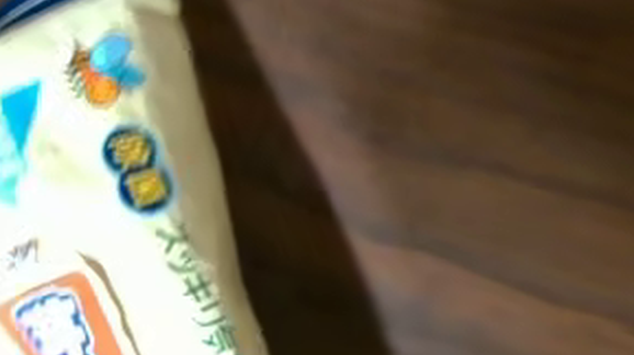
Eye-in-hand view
Q1. What's the range from the camera to the spot at (x=437, y=204)? Tell me briefly.
A1. Approximately 20 cm.

Q2. Find the distance between the spot at (x=437, y=204) and the spot at (x=174, y=40). Answer in a sentence.
A2. I'd say 8 cm.

Q3. Estimate depth: the spot at (x=242, y=53). Tell me briefly.
A3. 20 cm or so.

Q4. Looking at this photo, what's the depth of the spot at (x=202, y=209)? Tell me briefly.
A4. Approximately 17 cm.

